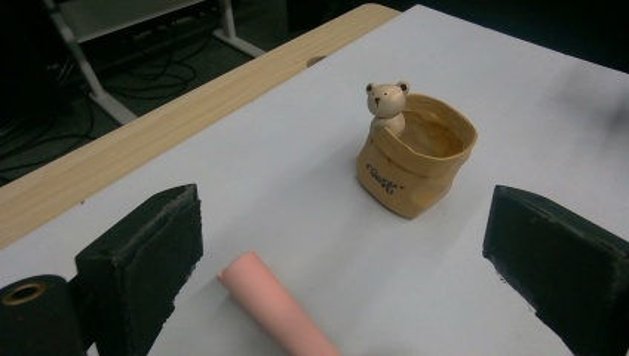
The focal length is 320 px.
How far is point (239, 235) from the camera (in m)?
0.27
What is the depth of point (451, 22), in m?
0.53
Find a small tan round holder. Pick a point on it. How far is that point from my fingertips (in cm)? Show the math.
Where the fingertips would meet: at (341, 199), depth: about 11.4 cm
Small tan round holder: at (410, 163), depth: about 23.5 cm
Forward = object depth - fingertip depth = 23.5 - 11.4 = 12.1 cm
Right of the fingertips: about 6.0 cm
Down from the fingertips: about -1.8 cm
Total distance = sqrt(forward^2 + right^2 + down^2) = sqrt(12.1^2 + 6.0^2 + (-1.8)^2) = 13.6 cm
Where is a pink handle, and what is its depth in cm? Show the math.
Location: (248, 278)
Edge pixels: (264, 326), (294, 300)
Size in pixels = sqrt((294 - 264)^2 + (326 - 300)^2) = 40 px
True size: about 2.4 cm
Distance from the camera = focal length * true size / size in pixels = 320 * 2.4 / 40 = 19.2 cm
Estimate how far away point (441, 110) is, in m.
0.27
